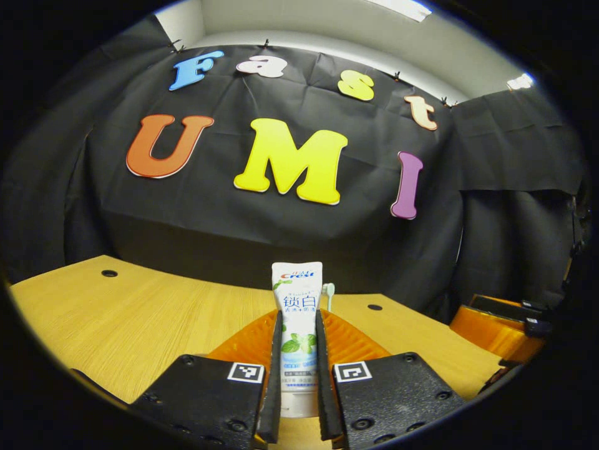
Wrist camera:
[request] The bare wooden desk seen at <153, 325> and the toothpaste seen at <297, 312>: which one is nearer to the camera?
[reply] The toothpaste
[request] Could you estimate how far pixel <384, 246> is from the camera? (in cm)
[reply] ~71.2 cm
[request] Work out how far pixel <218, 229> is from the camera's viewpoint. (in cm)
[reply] ~56.2 cm
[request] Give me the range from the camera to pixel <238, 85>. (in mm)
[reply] ~576 mm
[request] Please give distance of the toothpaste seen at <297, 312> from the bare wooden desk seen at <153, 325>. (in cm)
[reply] ~32.6 cm
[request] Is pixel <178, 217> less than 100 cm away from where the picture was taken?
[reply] Yes
